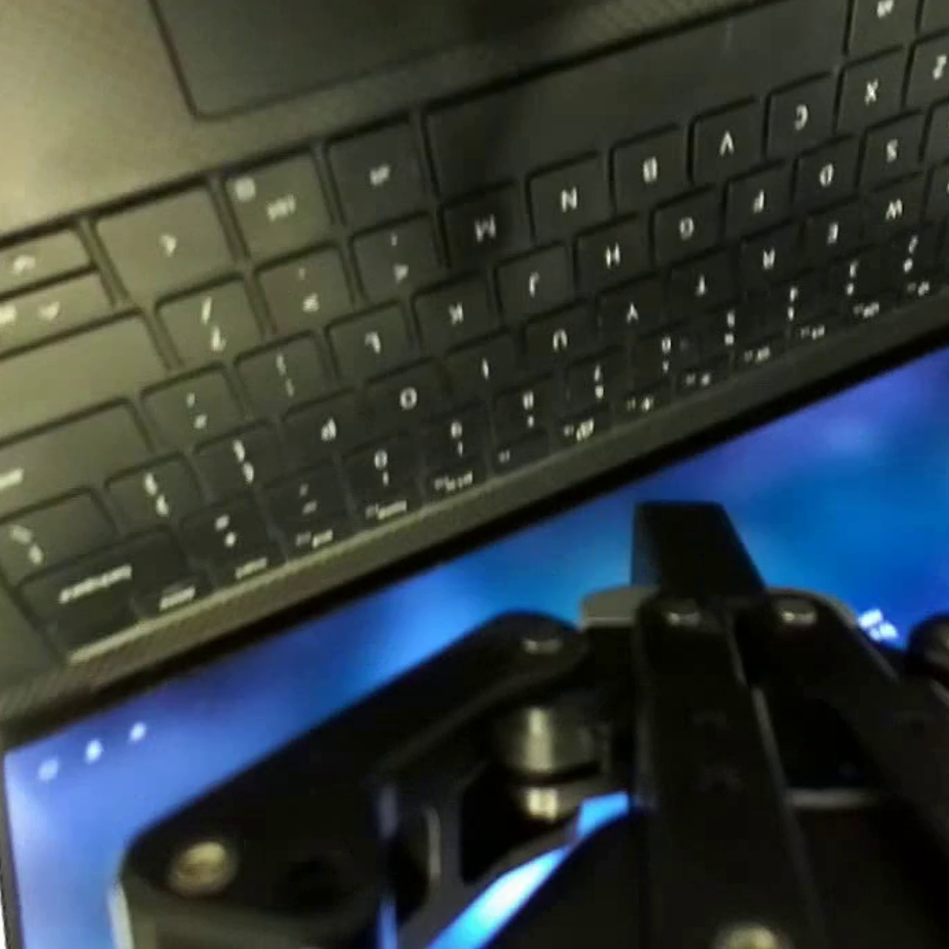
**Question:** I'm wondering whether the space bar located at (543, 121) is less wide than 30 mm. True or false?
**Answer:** true

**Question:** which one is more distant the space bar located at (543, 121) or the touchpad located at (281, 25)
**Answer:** Checking the space bar located at (543, 121) against the touchpad located at (281, 25), the farther from the camera turns out to be the space bar.

